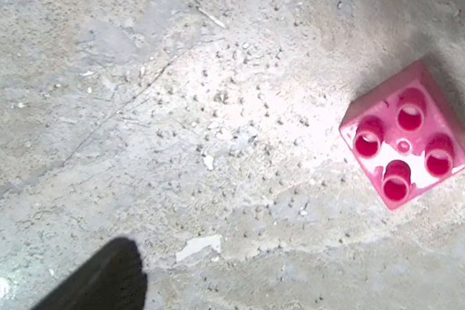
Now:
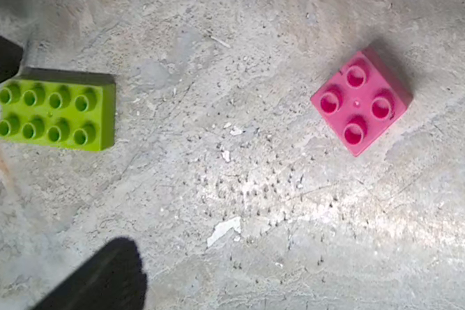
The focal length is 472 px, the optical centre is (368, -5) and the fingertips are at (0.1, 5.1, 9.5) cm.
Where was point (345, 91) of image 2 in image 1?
[390, 128]
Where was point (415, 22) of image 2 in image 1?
out of view
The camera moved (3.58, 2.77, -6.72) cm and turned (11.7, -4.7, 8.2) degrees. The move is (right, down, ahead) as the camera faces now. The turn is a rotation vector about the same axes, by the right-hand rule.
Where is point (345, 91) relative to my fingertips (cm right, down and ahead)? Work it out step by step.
Same point in image 1: (390, 128)
Lens distortion: small
Without the rotation = (390, 128) rotated by (-11.7, 4.7, -8.2) degrees = (460, 234)
Parallax in y = 234 - 91 = 143 px
Pixels from centre = 234 - (-5) = 239 px
Depth = (focal length * move down - pixels from centre * move ahead) / parallax = (472 * 2.77 - 239 * (-6.72)) / 143 = (1307.44 - (-1606.08)) / 143 = 2913.52 / 143 = 20.4 cm
Right of the camera: about -1.0 cm
Down from the camera: about 3.9 cm
From the fingertips = (right, down, depth) - fingertips = (-1.0, 3.9, 20.4) - (0.1, 5.1, 9.5) = (-1.1, -1.2, 10.9) cm
Is that point where the fingertips would close? no
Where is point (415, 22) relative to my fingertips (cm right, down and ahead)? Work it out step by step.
Same point in image 1: out of view, so can't triangulate
Depth by eye: about 21.9 cm
Right of the camera = (x - centre x) * depth / focal length = (415 - 368) * 21.9 / 472 = 2.2 cm
Down from the camera = (y - centre y) * depth / focal length = (22 - (-5)) * 21.9 / 472 = 1.3 cm
From the fingertips = (right, down, depth) - fingertips = (2.2, 1.3, 21.9) - (0.1, 5.1, 9.5) = (2.1, -3.8, 12.4) cm
Is that point where the fingertips would close? no
